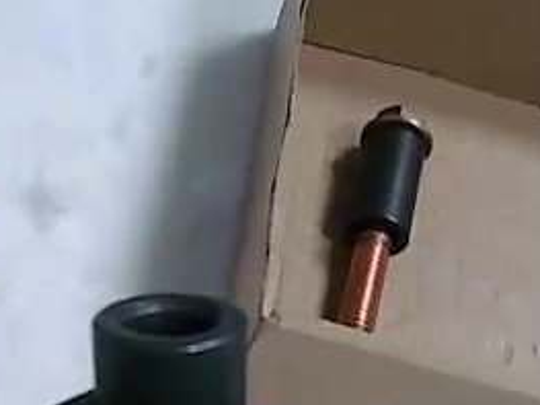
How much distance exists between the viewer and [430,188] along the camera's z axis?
0.268 metres

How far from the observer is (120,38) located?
27.9 cm

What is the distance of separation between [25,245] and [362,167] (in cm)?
9.1

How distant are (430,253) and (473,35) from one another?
72 millimetres

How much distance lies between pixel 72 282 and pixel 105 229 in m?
0.019

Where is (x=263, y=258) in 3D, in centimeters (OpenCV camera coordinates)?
(-0.1, 1.1, 18.8)

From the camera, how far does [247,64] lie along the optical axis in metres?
0.284

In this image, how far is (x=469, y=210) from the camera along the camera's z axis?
0.874 ft

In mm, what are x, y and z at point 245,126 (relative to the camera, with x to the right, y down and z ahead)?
(-7, -22, 268)

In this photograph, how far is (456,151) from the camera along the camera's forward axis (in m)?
0.279

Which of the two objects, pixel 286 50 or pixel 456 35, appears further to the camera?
pixel 456 35

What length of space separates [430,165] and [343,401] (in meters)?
0.106

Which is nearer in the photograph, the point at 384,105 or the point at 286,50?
the point at 286,50

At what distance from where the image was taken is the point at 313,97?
279mm

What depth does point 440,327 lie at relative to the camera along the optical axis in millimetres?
238

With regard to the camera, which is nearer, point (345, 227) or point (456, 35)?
point (345, 227)

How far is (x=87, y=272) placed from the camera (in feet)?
0.736

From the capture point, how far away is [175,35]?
28.5 cm

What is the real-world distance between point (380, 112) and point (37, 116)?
9.4 cm

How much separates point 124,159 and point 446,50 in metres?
0.105

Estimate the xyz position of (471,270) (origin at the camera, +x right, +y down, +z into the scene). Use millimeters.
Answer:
(54, 18, 253)
